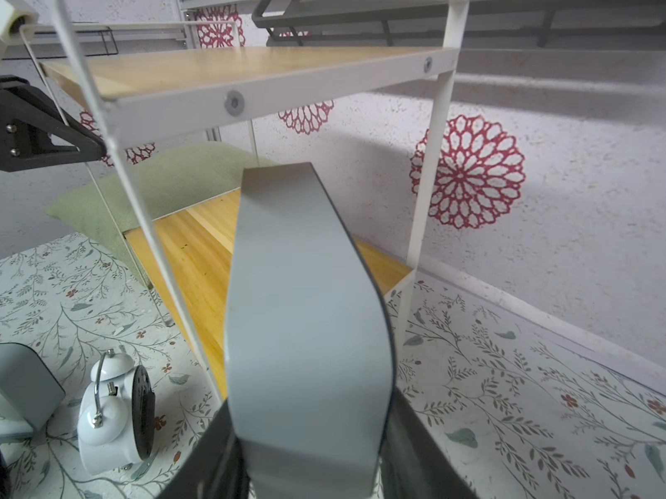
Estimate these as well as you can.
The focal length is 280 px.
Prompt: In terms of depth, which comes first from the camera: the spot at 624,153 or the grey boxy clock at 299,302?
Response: I'd say the grey boxy clock at 299,302.

